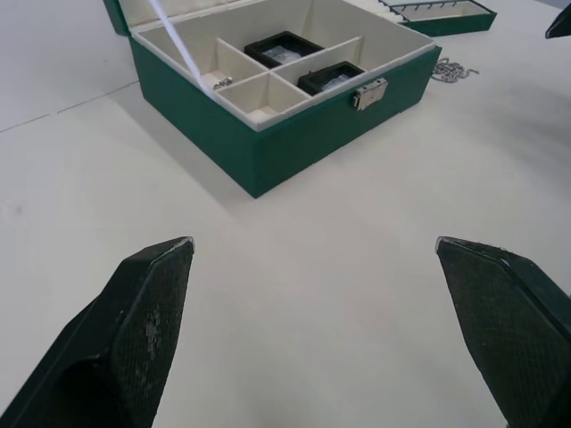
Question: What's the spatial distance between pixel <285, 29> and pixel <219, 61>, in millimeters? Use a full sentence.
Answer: Measured in 3D, the distance from pixel <285, 29> to pixel <219, 61> is 92 millimeters.

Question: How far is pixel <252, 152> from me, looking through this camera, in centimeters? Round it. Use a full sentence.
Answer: The distance from the camera to pixel <252, 152> is 22 centimeters.

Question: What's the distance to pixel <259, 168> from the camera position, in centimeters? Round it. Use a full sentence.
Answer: The estimated depth of pixel <259, 168> from the camera is 24 centimeters.

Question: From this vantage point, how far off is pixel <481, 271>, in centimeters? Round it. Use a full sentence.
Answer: Seen from the camera, pixel <481, 271> lies at a depth of 8 centimeters.

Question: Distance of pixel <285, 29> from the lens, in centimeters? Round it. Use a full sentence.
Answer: The distance between the lens and pixel <285, 29> is 38 centimeters.

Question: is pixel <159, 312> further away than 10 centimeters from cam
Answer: No.

